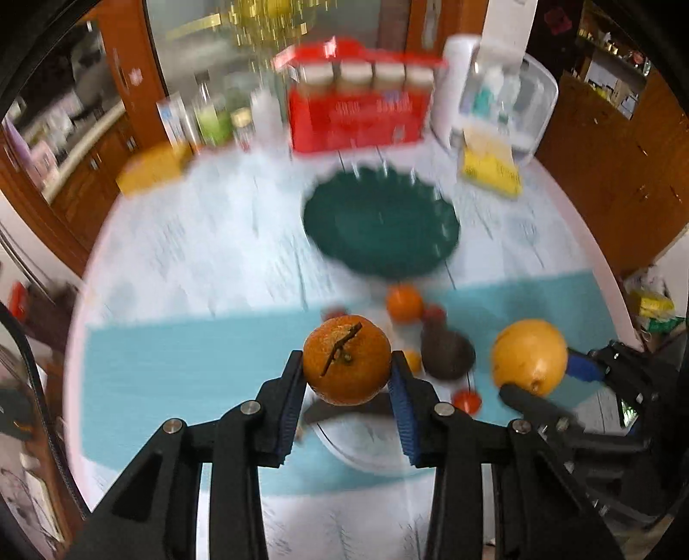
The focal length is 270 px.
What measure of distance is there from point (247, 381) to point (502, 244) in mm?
441

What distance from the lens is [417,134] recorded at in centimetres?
48.3

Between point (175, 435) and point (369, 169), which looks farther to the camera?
point (369, 169)

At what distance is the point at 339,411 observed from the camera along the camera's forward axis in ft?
0.858

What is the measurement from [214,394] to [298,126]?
0.450 metres

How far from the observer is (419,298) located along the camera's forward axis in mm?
306

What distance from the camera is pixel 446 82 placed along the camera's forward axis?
0.387m

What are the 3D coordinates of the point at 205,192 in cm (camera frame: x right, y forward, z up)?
(-26.8, 44.0, 19.4)

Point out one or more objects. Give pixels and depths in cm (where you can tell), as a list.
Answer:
- avocado [445, 355]: 25.4 cm
- yellow packet [491, 170]: 40.7 cm
- tablecloth [181, 370]: 28.8 cm
- clear plastic container [508, 103]
- red box [357, 116]: 40.4 cm
- red tomato [467, 400]: 25.4 cm

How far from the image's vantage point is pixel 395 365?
4.38 inches

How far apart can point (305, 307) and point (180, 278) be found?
0.206 m

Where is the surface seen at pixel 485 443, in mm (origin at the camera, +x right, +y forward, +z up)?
(45, 64, -47)

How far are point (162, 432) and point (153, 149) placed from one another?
0.792 m

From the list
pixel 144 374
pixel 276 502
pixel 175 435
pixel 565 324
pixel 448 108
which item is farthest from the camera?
pixel 448 108

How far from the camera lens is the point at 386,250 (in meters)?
0.370

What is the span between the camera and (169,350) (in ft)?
0.984

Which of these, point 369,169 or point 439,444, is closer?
point 439,444

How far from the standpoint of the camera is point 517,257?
377 millimetres
